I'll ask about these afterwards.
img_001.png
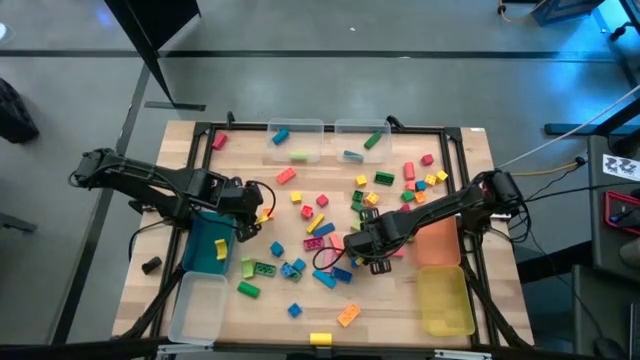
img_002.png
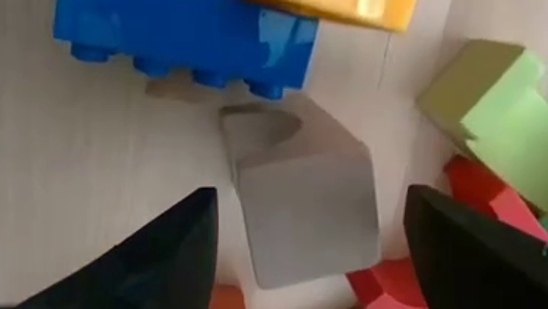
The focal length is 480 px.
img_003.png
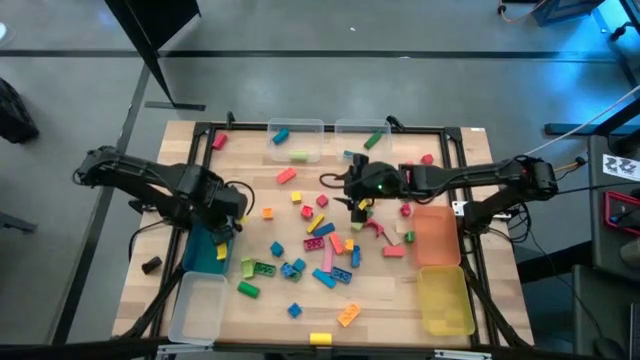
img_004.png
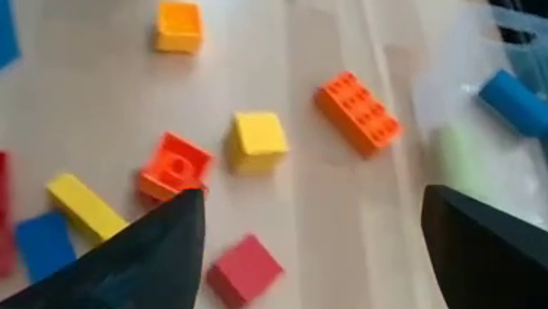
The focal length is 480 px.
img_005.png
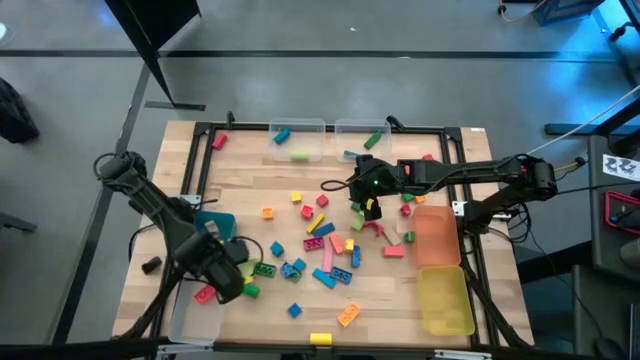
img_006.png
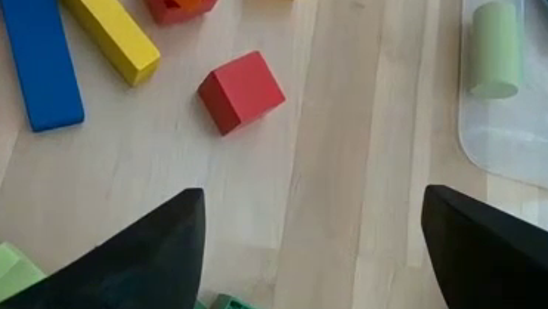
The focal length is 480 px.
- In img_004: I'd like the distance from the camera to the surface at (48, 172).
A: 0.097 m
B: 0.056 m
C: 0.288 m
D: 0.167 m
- C: 0.288 m
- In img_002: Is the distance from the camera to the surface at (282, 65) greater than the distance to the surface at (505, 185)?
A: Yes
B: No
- B: No
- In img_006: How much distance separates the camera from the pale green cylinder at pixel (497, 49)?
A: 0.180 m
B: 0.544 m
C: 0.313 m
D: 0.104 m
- C: 0.313 m
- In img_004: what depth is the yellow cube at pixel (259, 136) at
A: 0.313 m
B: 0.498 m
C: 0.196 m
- A: 0.313 m
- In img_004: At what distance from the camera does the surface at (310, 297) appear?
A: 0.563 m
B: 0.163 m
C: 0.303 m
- C: 0.303 m
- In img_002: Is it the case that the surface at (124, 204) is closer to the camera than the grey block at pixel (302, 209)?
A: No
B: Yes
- A: No
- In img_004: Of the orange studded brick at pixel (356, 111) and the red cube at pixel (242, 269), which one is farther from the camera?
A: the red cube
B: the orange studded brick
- B: the orange studded brick
